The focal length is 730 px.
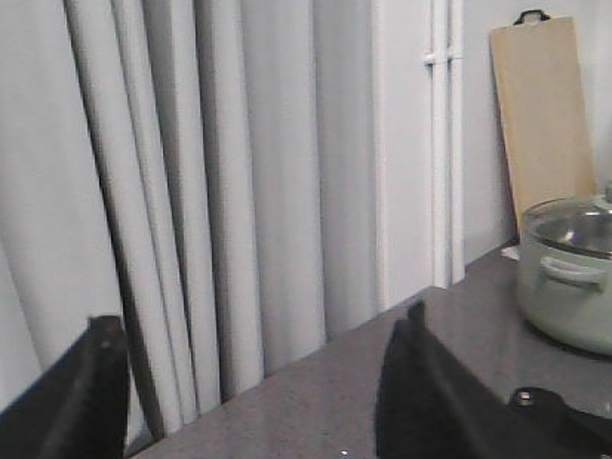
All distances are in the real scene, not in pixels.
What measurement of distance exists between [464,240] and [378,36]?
39.3 centimetres

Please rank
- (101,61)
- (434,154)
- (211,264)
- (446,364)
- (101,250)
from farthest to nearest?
(434,154) → (211,264) → (101,250) → (101,61) → (446,364)

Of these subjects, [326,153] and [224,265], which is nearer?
[224,265]

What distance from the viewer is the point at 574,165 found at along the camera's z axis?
1.375 m

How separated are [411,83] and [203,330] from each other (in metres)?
0.487

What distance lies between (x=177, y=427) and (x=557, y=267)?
19.20 inches

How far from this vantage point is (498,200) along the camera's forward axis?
129.8cm

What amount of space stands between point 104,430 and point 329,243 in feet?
2.975

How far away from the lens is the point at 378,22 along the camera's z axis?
39.29 inches

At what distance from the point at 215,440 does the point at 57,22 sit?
17.76 inches

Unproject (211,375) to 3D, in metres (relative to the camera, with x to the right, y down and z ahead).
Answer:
(-0.110, 0.167, 0.857)

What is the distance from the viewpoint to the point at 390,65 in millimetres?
1031

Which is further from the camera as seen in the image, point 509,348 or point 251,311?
point 509,348

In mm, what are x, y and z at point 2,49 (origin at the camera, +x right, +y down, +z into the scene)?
(-271, -160, 626)

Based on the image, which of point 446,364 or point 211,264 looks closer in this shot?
point 446,364

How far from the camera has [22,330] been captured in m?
0.649

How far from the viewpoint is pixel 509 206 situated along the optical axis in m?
1.331

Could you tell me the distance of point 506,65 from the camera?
4.035ft

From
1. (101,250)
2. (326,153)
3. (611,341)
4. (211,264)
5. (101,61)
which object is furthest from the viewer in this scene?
(326,153)

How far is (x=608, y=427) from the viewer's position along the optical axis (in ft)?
1.211

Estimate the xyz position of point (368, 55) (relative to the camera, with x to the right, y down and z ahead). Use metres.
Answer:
(0.086, -0.238, 0.992)

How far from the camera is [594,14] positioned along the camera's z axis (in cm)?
151.5

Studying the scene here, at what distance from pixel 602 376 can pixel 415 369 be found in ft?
2.792
